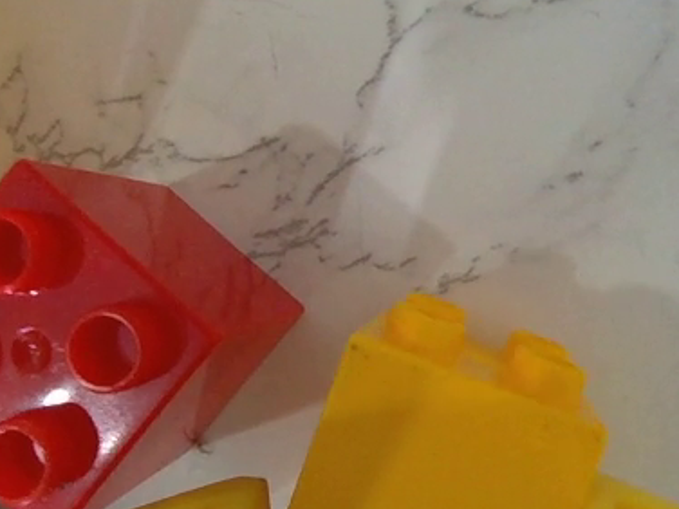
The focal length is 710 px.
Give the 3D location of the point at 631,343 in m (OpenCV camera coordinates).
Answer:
(0.045, 0.014, 0.106)

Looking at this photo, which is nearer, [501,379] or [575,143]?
[501,379]

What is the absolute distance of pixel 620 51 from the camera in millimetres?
106

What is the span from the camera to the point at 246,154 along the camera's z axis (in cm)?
11.8

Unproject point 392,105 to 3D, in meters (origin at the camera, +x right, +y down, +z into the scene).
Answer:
(0.009, -0.024, 0.113)

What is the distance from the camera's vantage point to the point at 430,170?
4.40 inches

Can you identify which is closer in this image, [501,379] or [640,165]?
[501,379]

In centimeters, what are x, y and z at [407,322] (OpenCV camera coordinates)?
(0.8, 0.8, 8.5)

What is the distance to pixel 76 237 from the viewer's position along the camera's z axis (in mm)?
81

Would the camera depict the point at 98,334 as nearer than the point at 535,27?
Yes

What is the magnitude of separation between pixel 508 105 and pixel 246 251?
0.158ft

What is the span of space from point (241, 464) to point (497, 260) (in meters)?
0.053

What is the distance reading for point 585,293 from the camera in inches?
4.22

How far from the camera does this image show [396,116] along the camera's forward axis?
0.113 m

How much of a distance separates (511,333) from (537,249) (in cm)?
1.4

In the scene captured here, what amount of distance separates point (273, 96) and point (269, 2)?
15mm

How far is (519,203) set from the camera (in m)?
0.109

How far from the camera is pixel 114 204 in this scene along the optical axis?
93 mm

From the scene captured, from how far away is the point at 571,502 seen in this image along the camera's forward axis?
0.250ft

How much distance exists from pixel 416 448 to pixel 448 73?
60 millimetres

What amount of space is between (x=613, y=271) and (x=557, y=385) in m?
0.033
